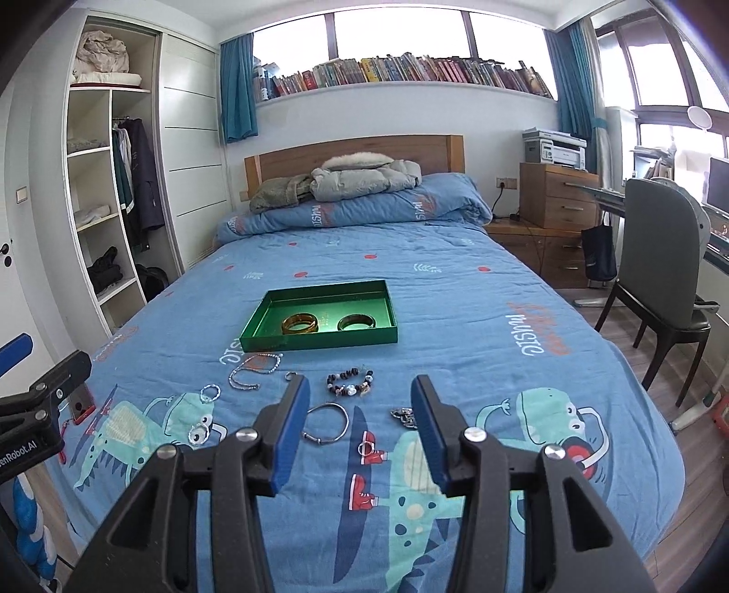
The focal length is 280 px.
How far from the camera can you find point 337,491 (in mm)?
270

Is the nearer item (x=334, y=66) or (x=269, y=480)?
(x=269, y=480)

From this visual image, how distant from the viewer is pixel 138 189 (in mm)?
1098

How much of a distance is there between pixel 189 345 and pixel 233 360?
164 mm

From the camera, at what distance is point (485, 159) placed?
1659 mm

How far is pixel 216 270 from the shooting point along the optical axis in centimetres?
103.7

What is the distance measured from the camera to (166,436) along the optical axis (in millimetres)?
336

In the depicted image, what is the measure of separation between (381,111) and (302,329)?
5.756 feet

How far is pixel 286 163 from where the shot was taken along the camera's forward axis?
177.8 centimetres

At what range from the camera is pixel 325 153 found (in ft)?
5.666

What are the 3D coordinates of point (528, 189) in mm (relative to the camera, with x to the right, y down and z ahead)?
(1168, -822, 1577)

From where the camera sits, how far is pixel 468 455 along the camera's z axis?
0.230ft

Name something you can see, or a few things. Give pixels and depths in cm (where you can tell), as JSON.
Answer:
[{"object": "chair", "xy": [661, 274]}, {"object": "dark green bangle", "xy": [356, 320]}, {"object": "thin silver bangle", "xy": [326, 422]}, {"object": "amber bangle", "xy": [300, 323]}, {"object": "red phone", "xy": [82, 402]}, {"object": "green tray", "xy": [319, 340], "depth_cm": 50.3}]

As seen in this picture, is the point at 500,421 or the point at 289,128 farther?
the point at 289,128

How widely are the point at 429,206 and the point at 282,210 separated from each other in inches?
31.92

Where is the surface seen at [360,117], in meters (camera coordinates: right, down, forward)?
(-0.010, -1.309, 1.625)

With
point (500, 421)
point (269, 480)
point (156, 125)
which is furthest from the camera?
point (156, 125)

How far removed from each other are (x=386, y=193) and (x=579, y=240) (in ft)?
4.463
